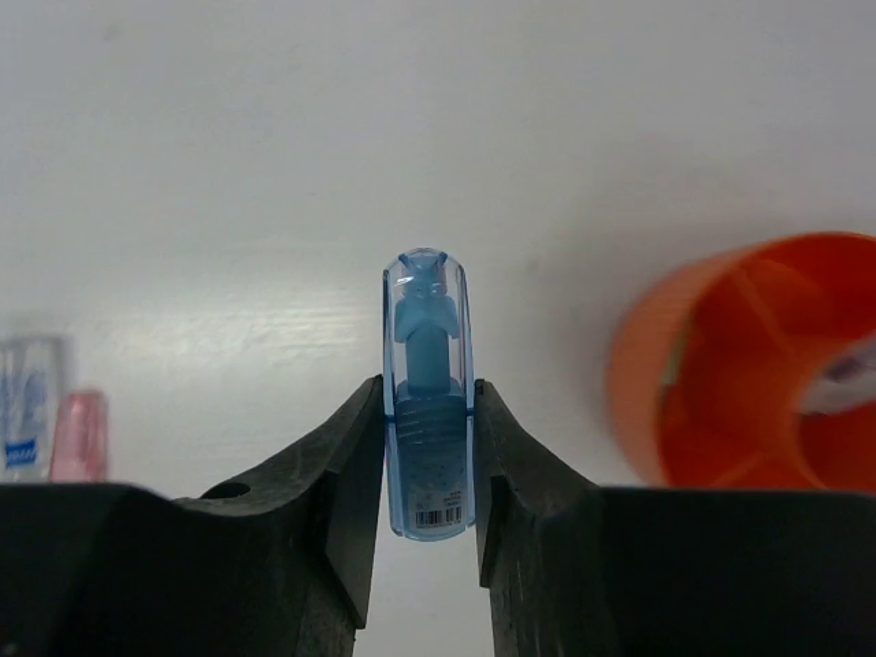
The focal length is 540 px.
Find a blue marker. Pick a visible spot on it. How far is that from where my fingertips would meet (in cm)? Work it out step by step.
Where the fingertips would meet: pixel (429, 393), depth ≈ 14.9 cm
Blue marker: pixel (427, 336), depth ≈ 13.3 cm
Forward = object depth - fingertip depth = 13.3 - 14.9 = -1.6 cm
Right of the fingertips ≈ 0.0 cm
Down from the fingertips ≈ -1.6 cm
Distance = √(forward² + right² + down²) = √((-1.6)² + 0.0² + (-1.6)²) = 2.3 cm
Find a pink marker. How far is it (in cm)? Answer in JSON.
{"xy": [80, 430], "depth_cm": 30.1}
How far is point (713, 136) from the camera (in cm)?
31.2
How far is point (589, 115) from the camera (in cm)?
31.1
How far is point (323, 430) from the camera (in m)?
0.10
